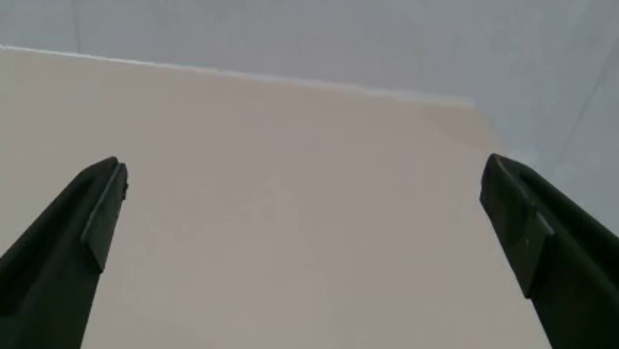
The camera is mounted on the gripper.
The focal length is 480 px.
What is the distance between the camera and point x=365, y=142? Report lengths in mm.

497 mm

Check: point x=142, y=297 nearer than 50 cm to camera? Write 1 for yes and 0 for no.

1

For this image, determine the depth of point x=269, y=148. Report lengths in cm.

47.6 cm

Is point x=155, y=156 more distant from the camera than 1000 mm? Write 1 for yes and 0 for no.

0

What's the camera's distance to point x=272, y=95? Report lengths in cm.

55.4 cm

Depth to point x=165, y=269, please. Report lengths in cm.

35.3 cm

